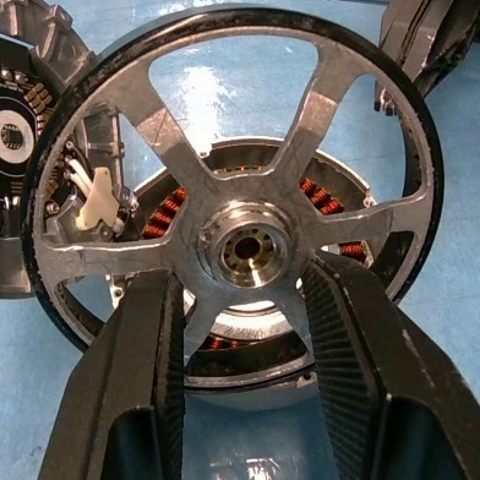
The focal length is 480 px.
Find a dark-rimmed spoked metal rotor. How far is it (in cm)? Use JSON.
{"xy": [246, 233], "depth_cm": 9.2}
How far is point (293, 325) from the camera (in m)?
0.103
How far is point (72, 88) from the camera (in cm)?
8.1
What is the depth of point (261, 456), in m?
0.155
